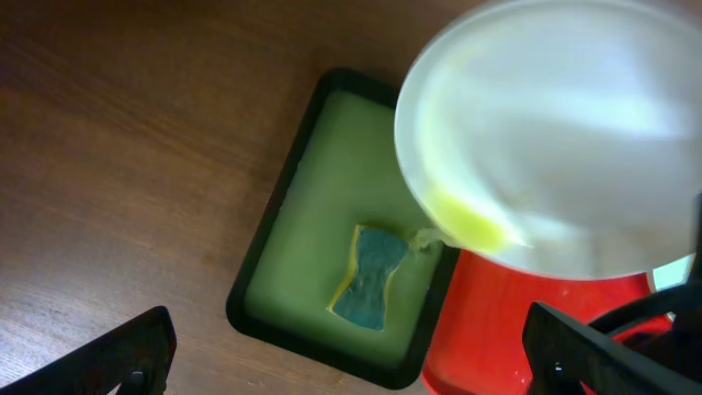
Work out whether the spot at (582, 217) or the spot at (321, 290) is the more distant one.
The spot at (321, 290).

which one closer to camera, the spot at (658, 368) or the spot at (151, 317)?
The spot at (658, 368).

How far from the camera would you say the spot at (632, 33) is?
0.180 m.

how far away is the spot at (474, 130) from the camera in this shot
0.242 m.

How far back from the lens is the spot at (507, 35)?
0.200 m.

